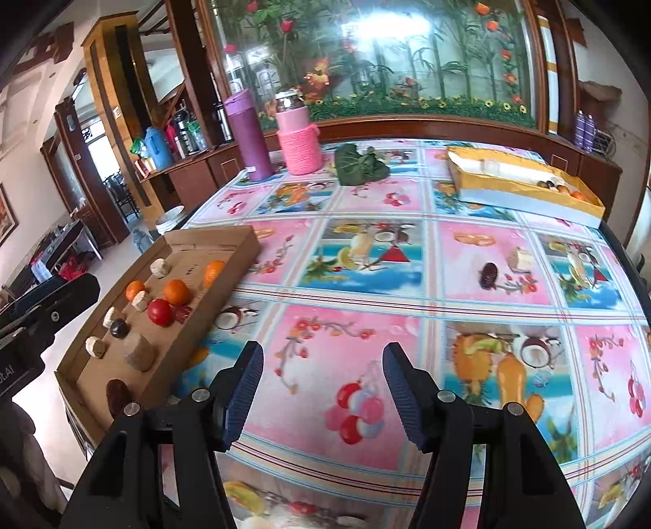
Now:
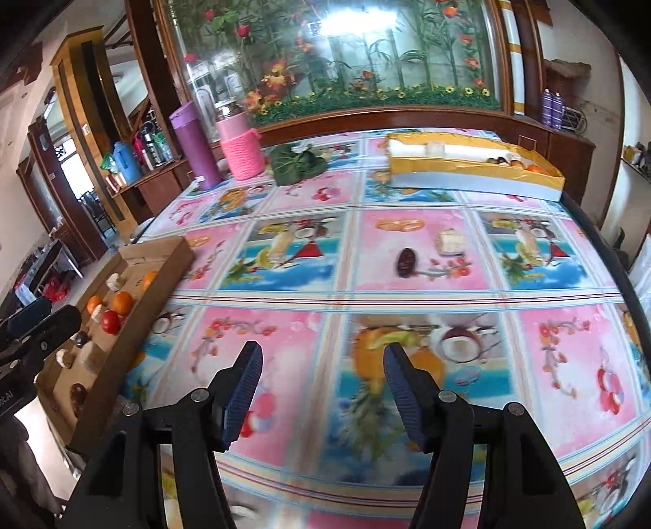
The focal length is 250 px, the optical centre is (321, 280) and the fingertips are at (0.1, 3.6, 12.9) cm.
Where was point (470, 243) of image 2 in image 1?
[535, 263]
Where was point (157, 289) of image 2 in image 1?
[223, 280]
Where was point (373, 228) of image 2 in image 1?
[451, 239]
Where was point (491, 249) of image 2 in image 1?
[550, 269]
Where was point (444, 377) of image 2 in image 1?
[525, 379]
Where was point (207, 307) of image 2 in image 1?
[286, 304]
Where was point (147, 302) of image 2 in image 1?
[213, 294]
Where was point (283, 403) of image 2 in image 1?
[391, 406]
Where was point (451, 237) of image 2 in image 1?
[524, 256]
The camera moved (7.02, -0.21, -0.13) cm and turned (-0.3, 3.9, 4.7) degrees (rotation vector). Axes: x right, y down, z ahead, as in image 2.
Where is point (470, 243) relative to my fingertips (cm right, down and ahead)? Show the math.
In image 1: (535, 263)
Lens distortion: too large to triangulate
Depth ≈ 22.3 cm
Right of the camera ≈ 15.3 cm
Down from the camera ≈ -3.8 cm
From the fingertips = (right, down, depth) - fingertips = (15.3, -3.8, 22.3) - (0.1, 3.6, 12.9) = (15.2, -7.4, 9.4) cm
Would the fingertips close on that exact spot? no
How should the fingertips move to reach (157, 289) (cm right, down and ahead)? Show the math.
In image 1: (223, 280)
Lens distortion: too large to triangulate
Depth ≈ 24.1 cm
Right of the camera ≈ -18.8 cm
Down from the camera ≈ 1.0 cm
From the fingertips = (right, down, depth) - fingertips = (-18.8, 1.0, 24.1) - (0.1, 3.6, 12.9) = (-18.9, -2.6, 11.2) cm
Would the fingertips close on that exact spot? no
